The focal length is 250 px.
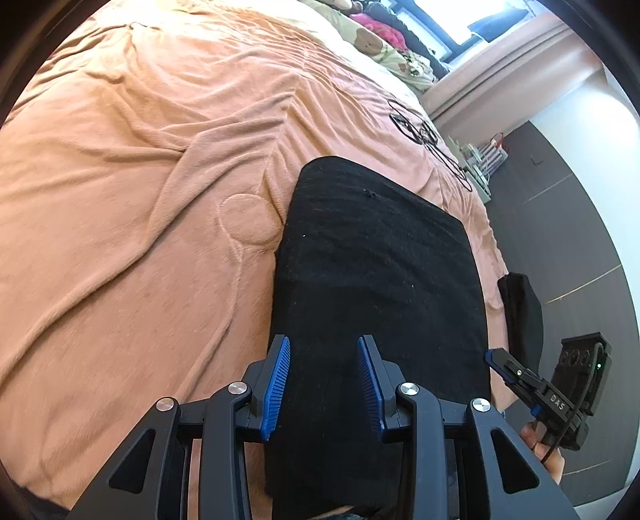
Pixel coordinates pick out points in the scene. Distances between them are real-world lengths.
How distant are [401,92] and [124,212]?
1.17m

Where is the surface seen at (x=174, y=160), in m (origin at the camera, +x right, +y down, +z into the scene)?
(-0.123, -0.098, 0.164)

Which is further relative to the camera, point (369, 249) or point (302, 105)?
point (302, 105)

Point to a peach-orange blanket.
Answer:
[120,199]

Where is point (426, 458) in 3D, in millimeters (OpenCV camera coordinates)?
(27, 46, 45)

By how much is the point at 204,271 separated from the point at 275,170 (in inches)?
5.24

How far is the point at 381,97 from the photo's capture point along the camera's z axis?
0.58 m

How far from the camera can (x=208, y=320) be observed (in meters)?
0.14

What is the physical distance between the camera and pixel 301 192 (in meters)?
0.20

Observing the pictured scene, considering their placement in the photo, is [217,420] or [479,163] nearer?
[217,420]

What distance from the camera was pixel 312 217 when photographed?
0.600ft

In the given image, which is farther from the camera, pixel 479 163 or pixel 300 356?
pixel 479 163

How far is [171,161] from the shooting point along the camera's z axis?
16.2 centimetres

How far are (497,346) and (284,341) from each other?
0.51 m

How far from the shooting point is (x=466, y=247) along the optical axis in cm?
26.9

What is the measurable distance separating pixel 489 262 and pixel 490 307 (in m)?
0.18

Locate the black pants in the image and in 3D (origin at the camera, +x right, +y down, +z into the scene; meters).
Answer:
(380,271), at (0.045, -0.003, 0.181)

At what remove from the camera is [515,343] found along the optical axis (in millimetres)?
429

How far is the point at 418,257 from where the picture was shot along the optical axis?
21.3 centimetres
